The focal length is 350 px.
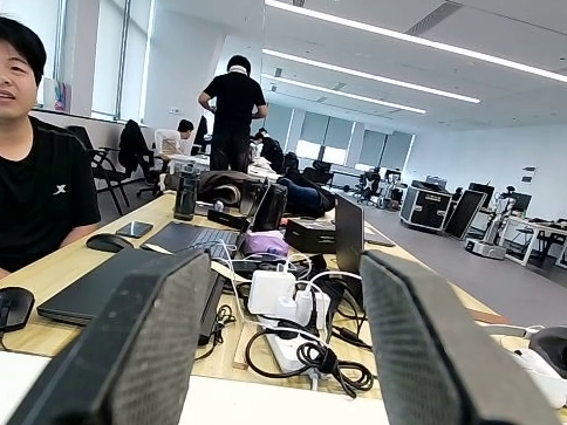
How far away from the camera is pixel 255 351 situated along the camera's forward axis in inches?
21.66

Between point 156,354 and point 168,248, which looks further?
point 168,248

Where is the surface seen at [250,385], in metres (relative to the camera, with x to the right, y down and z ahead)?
(-0.045, 0.232, 0.455)

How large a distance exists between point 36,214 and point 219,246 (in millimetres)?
465

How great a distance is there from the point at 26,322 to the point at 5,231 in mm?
491

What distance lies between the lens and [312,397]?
457 millimetres

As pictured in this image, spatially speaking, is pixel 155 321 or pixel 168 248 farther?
pixel 168 248

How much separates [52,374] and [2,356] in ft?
1.650

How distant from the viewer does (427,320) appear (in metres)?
0.061

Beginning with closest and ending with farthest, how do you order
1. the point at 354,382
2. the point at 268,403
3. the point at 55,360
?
the point at 55,360
the point at 268,403
the point at 354,382

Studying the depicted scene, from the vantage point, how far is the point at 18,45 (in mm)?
841

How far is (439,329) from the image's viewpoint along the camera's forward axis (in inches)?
2.34

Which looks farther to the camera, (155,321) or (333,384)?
(333,384)

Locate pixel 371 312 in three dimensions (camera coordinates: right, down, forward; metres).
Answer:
(0.022, 0.025, 0.088)

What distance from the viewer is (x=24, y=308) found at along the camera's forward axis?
50.3 cm

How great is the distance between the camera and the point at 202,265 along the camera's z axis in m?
0.091

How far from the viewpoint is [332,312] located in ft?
2.321

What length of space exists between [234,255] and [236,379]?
0.513 metres

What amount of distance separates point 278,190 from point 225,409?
0.827 m

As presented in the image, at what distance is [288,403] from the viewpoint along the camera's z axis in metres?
0.438

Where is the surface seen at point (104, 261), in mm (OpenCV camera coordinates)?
(-381, 106, 755)

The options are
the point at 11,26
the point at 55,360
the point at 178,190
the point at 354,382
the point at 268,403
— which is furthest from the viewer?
the point at 178,190
